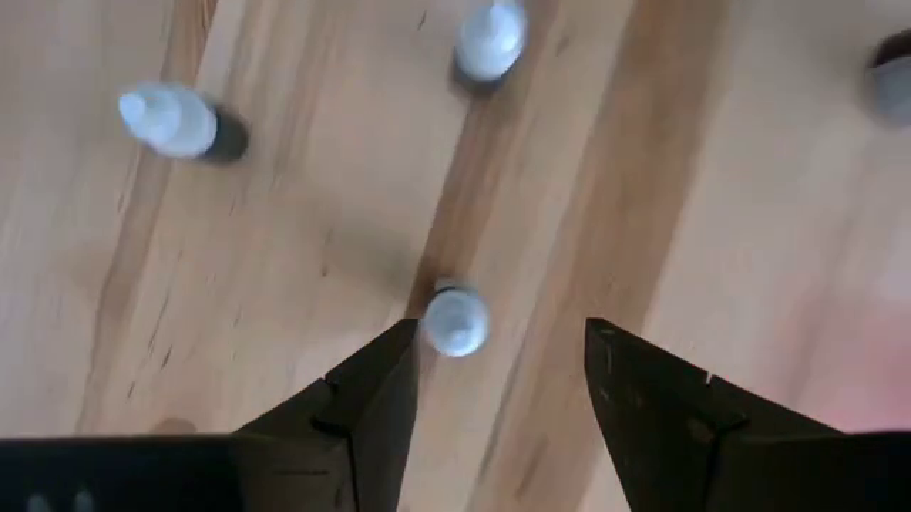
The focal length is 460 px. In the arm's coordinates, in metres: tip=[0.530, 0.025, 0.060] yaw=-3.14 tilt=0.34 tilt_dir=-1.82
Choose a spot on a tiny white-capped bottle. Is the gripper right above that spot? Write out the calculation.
Tiny white-capped bottle: at (456, 320)
Going straight down, the gripper lands at: (494, 320)
Error right in the picture ≈ -0.011 m
Error up in the picture ≈ 0.001 m
Picture right, in the arm's axes = (cos(yaw), sin(yaw)) = (cos(-3.14), sin(-3.14)) = (-1.000, -0.002)
Picture up, in the arm's axes = (-sin(yaw), cos(yaw)) = (0.002, -1.000)
Move = error right * picture right + error up * picture up = -0.011 * (-1.000, -0.002) + 0.001 * (0.002, -1.000) = (0.011, -0.001) m
Target = tip + move = (0.530, 0.025) + (0.011, -0.001) = (0.541, 0.024) m
Length of the move = sqrt(0.011^2 + (-0.001)^2) = 0.011 m
Lined up (within 0.02 m)? 0.011 < 0.02, so yes
